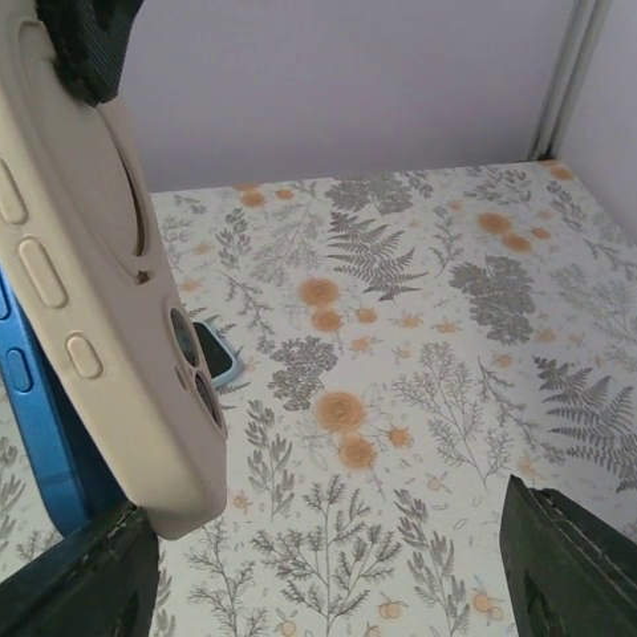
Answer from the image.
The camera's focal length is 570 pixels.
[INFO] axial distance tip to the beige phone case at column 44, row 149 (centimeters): 2.1
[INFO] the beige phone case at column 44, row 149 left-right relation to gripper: left
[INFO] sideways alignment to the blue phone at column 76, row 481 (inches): left 1.7
